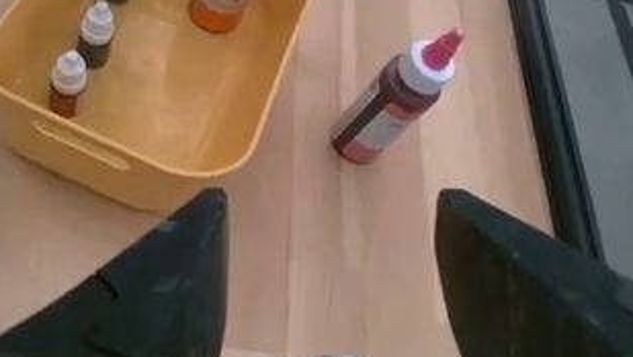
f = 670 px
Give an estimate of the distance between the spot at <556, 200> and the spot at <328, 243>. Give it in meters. Straight line: 0.182 meters.
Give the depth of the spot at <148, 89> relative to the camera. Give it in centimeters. The camera is 38.7 centimeters from the spot at <148, 89>.
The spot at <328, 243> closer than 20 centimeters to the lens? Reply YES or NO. NO
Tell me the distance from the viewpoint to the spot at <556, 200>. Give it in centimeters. The camera is 48.6 centimeters from the spot at <556, 200>.
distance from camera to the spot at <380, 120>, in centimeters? Maybe 39.4 centimeters.
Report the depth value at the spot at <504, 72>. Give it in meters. 0.535 meters from the camera.
